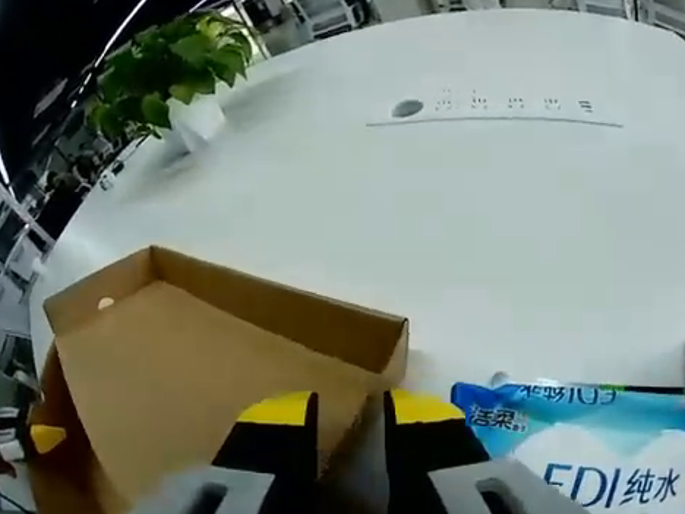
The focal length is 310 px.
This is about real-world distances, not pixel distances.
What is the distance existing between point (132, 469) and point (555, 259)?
0.913 ft

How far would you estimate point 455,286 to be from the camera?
18.3cm

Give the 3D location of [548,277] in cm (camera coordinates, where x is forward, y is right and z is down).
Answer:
(15.9, 12.6, 1.3)

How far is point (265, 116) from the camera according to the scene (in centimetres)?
51.1

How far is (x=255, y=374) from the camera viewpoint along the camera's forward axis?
0.536ft

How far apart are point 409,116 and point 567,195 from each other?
0.667 feet

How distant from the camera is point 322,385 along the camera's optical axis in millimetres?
150

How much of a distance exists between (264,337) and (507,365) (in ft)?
0.479

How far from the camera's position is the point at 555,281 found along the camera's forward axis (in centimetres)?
15.5

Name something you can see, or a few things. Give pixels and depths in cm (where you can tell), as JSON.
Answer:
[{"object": "potted green plant", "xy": [166, 57], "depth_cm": 38.5}, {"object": "box", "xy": [195, 366], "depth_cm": 17.3}, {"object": "blue soft tissue pack", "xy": [612, 467]}]

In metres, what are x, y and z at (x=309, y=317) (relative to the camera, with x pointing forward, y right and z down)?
(0.165, -0.018, 0.032)

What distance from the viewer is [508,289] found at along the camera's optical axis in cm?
16.7

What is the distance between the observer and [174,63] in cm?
39.8

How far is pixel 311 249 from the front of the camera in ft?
0.829

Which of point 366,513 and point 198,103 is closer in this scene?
point 366,513

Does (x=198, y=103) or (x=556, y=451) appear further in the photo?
(x=198, y=103)

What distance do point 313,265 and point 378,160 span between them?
5.03 inches

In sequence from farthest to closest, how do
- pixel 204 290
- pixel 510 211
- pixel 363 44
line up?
pixel 363 44
pixel 204 290
pixel 510 211
